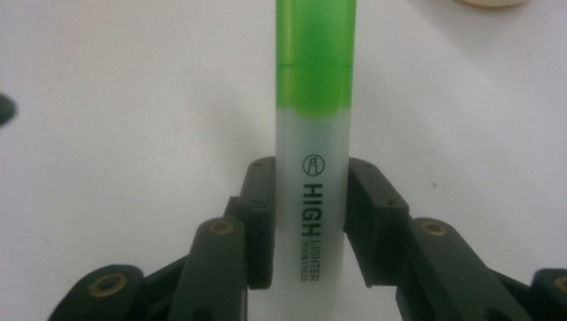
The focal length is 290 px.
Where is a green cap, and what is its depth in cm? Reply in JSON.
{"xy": [313, 22], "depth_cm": 7.6}
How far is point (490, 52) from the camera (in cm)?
19.6
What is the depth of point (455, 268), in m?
0.06
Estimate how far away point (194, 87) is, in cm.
17.1
